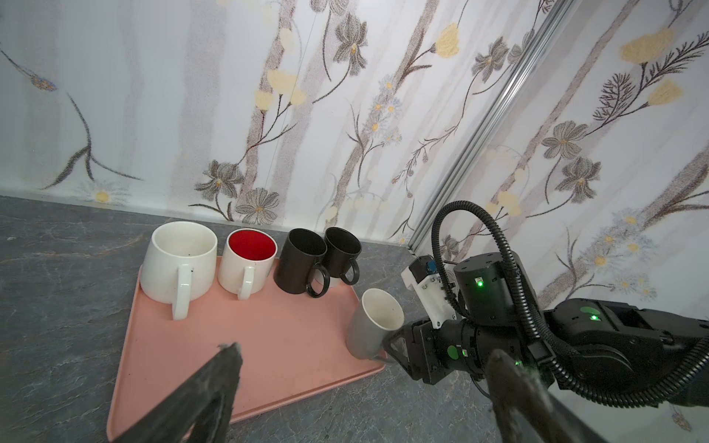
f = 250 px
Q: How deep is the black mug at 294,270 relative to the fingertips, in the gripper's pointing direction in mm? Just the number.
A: 318
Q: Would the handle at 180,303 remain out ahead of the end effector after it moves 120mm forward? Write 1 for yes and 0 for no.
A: 1
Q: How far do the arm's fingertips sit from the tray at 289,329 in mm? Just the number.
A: 379
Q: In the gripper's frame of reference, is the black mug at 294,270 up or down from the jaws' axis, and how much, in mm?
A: 203 down
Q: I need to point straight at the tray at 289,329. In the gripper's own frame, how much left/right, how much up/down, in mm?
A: 123 left, 264 down
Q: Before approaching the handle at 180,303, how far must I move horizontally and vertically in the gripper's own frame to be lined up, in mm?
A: 239 left, 153 down
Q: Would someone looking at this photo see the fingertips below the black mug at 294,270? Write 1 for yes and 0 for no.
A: 1
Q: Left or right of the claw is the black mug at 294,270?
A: left
